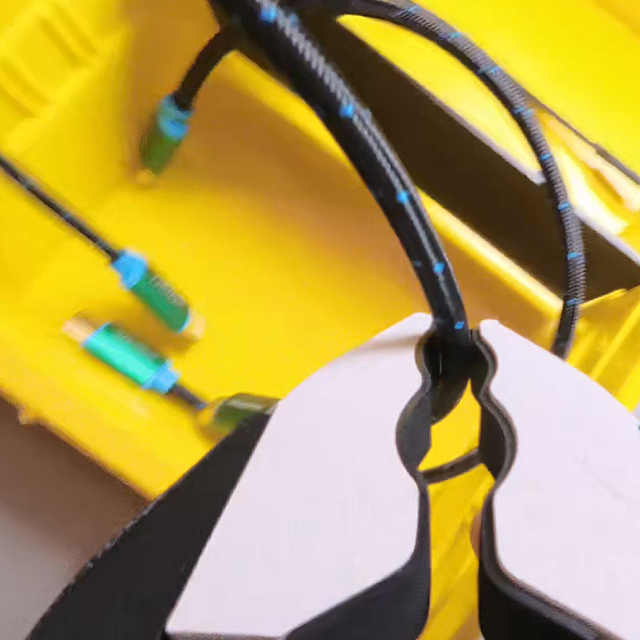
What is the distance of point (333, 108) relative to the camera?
0.10 metres

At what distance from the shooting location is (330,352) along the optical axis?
250 mm

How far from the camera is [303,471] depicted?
0.09m

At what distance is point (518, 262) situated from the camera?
0.24 m

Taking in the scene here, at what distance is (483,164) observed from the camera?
0.19 m

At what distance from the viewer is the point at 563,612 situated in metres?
0.06

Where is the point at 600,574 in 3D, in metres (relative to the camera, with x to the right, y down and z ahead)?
(0.034, 0.031, 0.063)

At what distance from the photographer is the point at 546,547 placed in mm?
67

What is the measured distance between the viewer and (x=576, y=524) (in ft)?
0.23

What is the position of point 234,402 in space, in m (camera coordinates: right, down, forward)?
(-0.028, 0.032, 0.230)

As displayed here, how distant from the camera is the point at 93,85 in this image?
0.23 m

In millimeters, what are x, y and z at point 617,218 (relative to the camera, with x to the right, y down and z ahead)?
(133, -46, 240)
